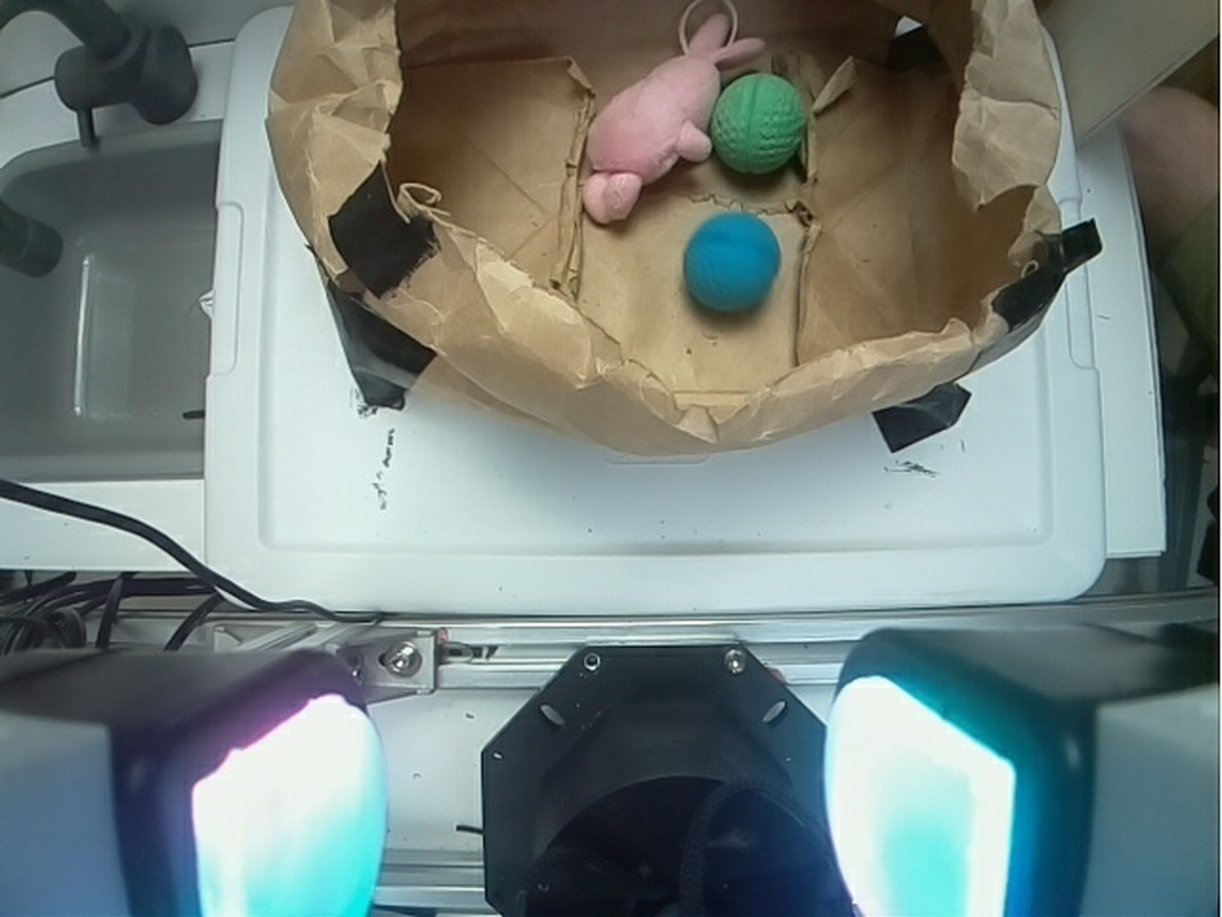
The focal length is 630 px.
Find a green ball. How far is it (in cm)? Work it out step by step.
Pixel: (758, 125)
Opposite edges: (759, 71), (759, 174)
Size in pixels = 174 - 71 = 103 px
Actual size ≈ 4.1 cm
Depth = focal length * actual size / size in pixels = 630 * 4.1 / 103 = 25.1 cm
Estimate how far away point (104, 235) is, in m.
0.318
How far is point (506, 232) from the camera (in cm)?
28.5
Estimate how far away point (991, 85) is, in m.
0.189
